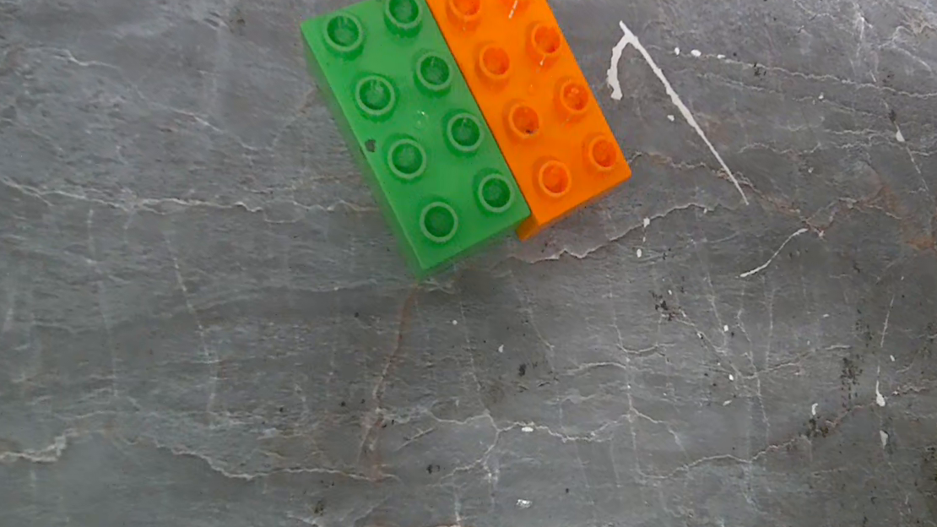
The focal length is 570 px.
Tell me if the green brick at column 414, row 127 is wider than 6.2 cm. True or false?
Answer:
false
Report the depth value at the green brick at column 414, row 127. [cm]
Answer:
approximately 14 cm
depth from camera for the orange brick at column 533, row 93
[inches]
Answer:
approximately 6 in
